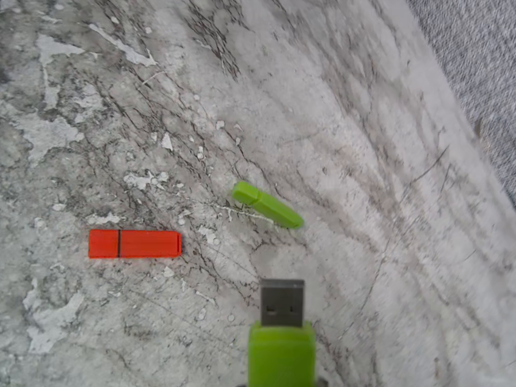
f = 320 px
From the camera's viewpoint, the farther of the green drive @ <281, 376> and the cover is the cover.
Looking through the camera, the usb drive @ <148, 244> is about 21.6 cm away.
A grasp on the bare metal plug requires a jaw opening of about 1.2 cm.
